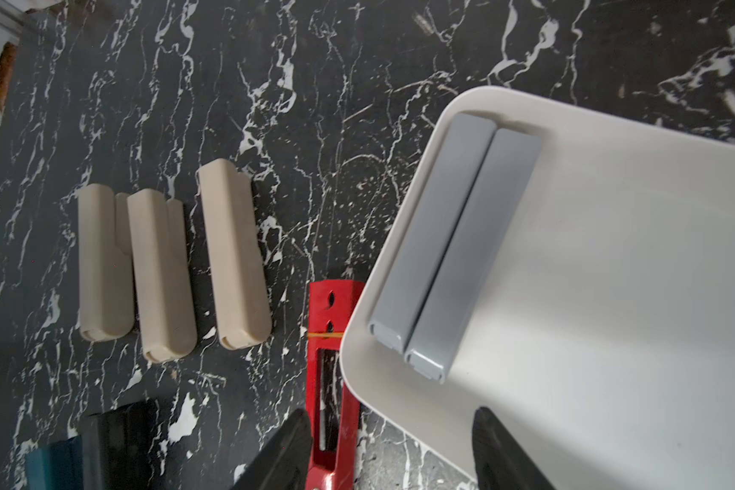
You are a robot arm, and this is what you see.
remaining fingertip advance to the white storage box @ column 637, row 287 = 8 cm
